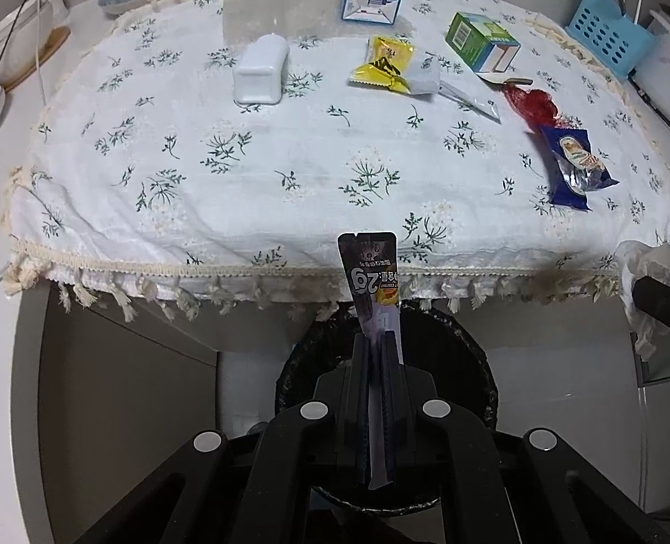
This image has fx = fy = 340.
Q: How far do you reckon the yellow wrapper near column 384, row 65 is from the green carton near column 481, row 40? Reply in plain English.
A: ~4.9in
Q: How far do you reckon the floral tablecloth near column 265, row 167 is from the black-lined trash bin near column 309, row 366? Reply in plain English.
A: ~10.2in
Q: How far do you reckon the blue utensil basket near column 608, row 35 is from the white box near column 262, row 71? Reply in plain English.
A: ~24.0in
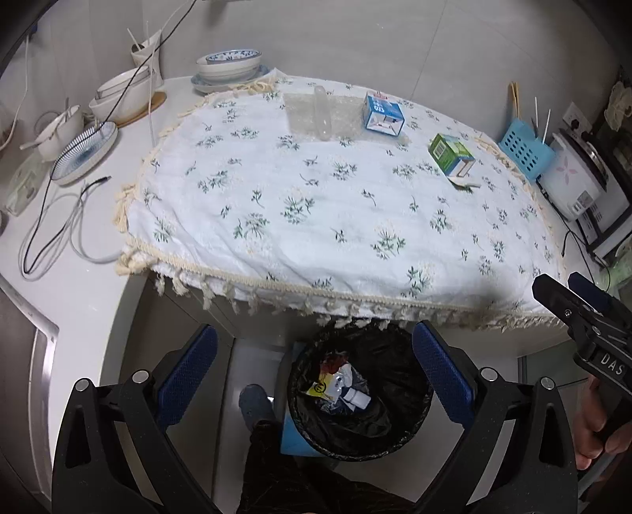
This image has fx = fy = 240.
Q: How far do you reckon the bin near column 419, row 419 is from point column 344, row 159? Reply in plain English.
A: ~19.4in
Q: How far do you reckon point column 162, row 237 is from point column 371, row 365? Reply in plain English.
A: ~22.9in
Q: How far do you reckon point column 405, row 86 is from point column 315, row 150? Reply in plain English.
A: ~16.1in
